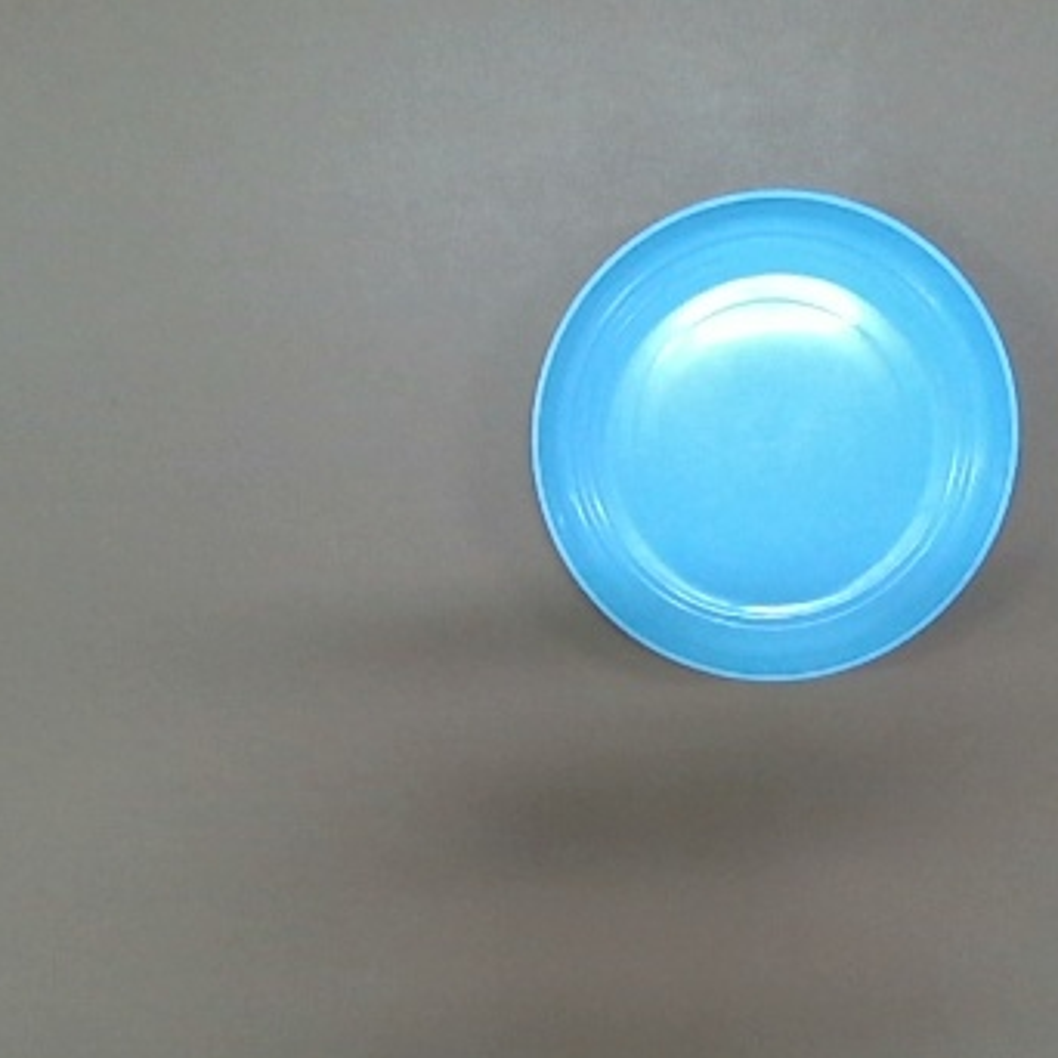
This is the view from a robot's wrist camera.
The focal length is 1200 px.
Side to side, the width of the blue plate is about 8 inches.
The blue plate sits 20 inches from the camera.
